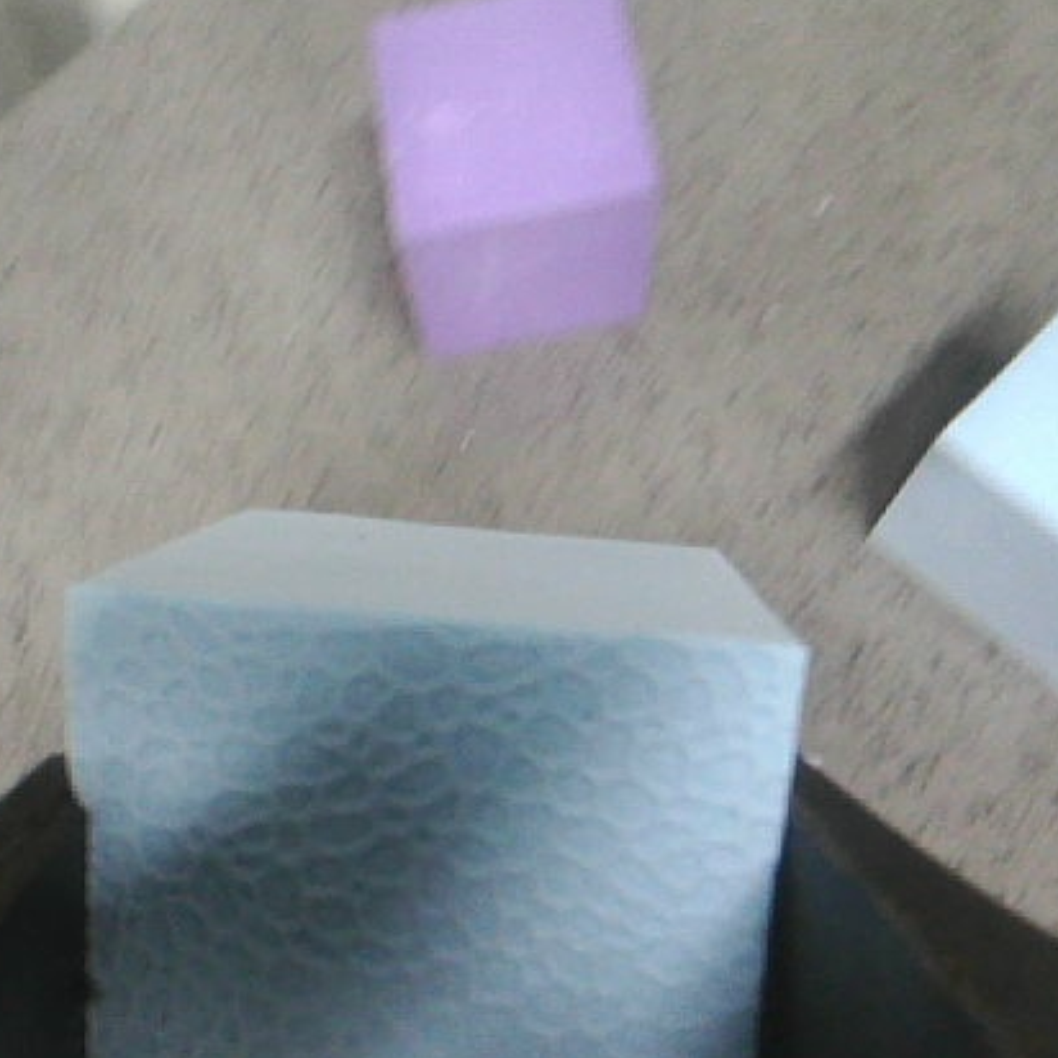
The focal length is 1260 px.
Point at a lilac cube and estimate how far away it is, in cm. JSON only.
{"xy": [520, 152], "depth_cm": 28.6}
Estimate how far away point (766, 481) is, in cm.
31.8
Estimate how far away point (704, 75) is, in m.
0.358
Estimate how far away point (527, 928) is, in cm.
9.7
